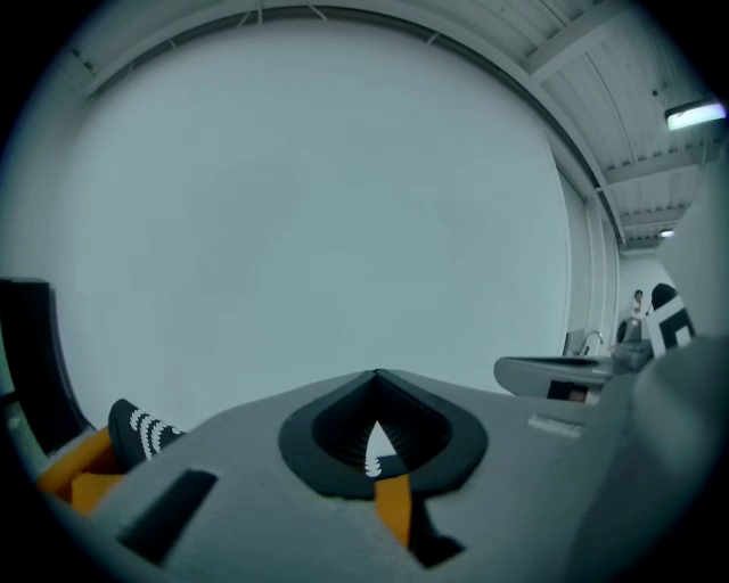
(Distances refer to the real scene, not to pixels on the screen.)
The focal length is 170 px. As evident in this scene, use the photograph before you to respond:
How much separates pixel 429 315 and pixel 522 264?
1.499 ft

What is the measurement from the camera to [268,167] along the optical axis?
350 millimetres

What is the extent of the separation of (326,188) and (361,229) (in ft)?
0.455

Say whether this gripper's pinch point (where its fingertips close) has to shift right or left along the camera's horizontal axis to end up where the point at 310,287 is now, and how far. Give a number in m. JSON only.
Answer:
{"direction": "left", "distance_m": 0.143}

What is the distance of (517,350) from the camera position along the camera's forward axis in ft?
1.738

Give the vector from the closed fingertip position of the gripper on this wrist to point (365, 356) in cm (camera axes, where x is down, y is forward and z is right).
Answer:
(11.2, 30.1, -1.8)

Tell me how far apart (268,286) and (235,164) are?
1.167ft

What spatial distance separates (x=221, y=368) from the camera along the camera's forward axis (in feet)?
1.108

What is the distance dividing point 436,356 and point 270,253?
51.1 cm

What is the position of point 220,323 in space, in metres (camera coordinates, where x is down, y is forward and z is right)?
(0.081, 0.339, -0.363)

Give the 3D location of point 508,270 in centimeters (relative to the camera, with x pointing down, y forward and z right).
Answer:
(-7.2, 50.5, 49.0)

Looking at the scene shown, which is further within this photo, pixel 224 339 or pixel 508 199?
pixel 508 199

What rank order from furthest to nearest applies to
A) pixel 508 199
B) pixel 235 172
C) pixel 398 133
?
pixel 508 199
pixel 398 133
pixel 235 172

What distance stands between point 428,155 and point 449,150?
9.7 centimetres

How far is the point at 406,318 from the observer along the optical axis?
43.0 cm

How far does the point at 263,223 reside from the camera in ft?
1.170

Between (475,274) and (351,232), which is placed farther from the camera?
(475,274)

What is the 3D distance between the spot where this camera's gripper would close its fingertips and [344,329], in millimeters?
301

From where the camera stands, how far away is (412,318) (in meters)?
0.434

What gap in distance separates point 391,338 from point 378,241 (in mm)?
245

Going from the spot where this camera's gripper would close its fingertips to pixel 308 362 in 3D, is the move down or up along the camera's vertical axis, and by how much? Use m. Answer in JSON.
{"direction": "down", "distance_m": 0.121}

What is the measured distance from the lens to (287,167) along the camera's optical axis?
0.361 metres

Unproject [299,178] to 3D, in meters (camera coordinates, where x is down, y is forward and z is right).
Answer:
(-0.283, 0.369, -0.175)

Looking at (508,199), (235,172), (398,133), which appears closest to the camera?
(235,172)

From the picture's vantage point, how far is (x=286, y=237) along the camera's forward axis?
14.55 inches

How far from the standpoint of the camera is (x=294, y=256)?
375mm

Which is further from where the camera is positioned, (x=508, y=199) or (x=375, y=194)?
(x=508, y=199)
